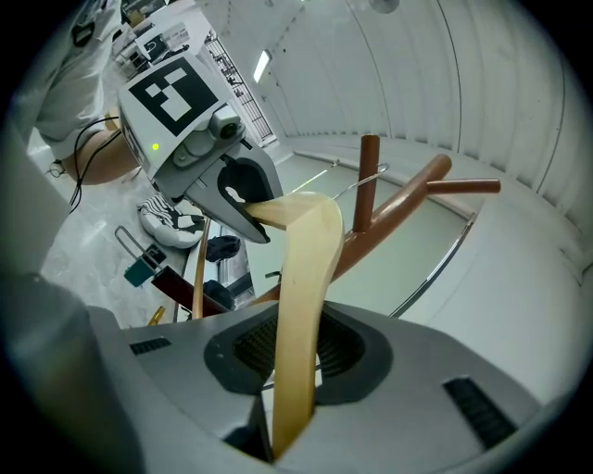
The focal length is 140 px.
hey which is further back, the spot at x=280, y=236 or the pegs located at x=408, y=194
The spot at x=280, y=236 is the more distant one.

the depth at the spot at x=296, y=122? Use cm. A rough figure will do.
285 cm or so.

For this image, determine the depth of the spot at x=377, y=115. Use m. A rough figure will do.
1.14 m or so.

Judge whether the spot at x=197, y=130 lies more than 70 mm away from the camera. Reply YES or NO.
YES

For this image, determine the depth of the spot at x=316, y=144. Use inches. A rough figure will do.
Maybe 92 in.

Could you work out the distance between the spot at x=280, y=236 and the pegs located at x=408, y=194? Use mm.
It comes to 1242 mm.

